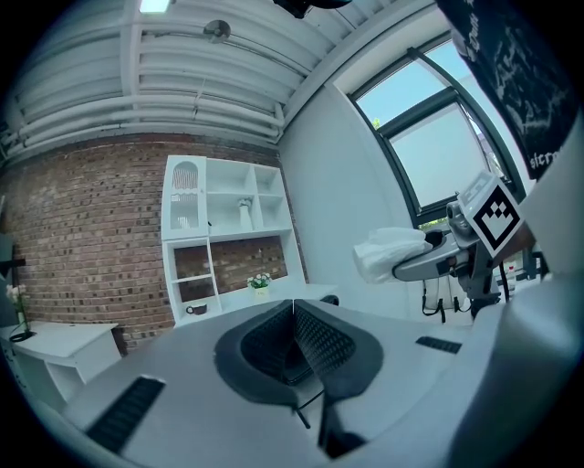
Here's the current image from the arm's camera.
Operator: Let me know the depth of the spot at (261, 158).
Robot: approximately 163.7 centimeters
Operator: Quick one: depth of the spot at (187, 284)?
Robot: approximately 90.3 centimeters
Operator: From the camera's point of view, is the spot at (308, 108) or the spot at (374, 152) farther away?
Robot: the spot at (308, 108)
